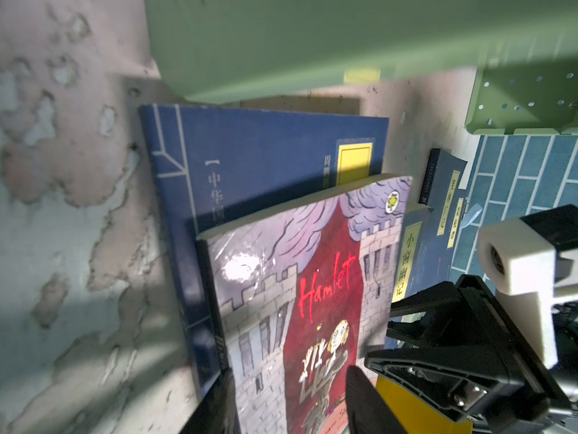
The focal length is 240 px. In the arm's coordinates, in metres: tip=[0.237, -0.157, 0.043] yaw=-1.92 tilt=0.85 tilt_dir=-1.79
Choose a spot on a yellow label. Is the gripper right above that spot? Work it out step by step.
Yellow label: pixel (456, 174)
Spot straight below the gripper: (264, 360)
Offset right in the picture ≈ 0.388 m
Offset up in the picture ≈ 0.033 m
Picture right, in the arm's axes = (cos(yaw), sin(yaw)) = (cos(-1.92), sin(-1.92)) = (-0.342, -0.940)
Picture up, in the arm's axes = (-sin(yaw), cos(yaw)) = (0.940, -0.342)
Move = offset right · picture right + offset up · picture up = 0.388 · (-0.342, -0.940) + 0.033 · (0.940, -0.342) = (-0.102, -0.376) m
Goal = tip + move = (0.237, -0.157) + (-0.102, -0.376) = (0.135, -0.533) m
Length of the move = √((-0.102)² + (-0.376)²) = 0.390 m
Lined up (within 0.02 m)? 0.390 ≥ 0.02, so no
